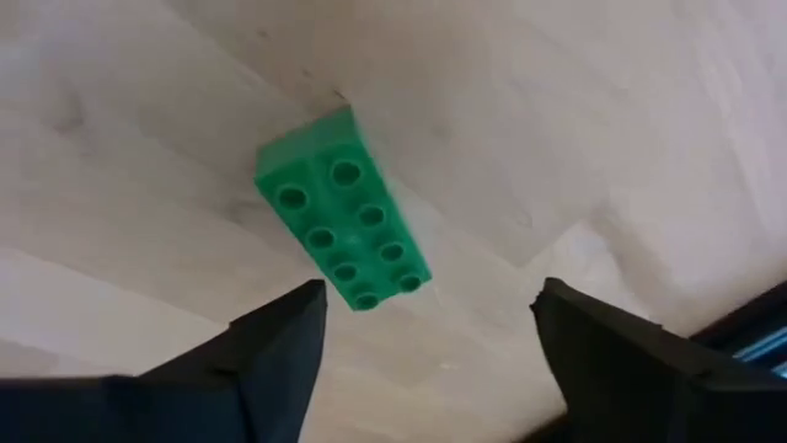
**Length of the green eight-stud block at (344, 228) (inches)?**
2

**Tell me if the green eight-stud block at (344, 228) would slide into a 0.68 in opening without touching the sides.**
no

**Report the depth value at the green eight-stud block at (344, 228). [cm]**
10

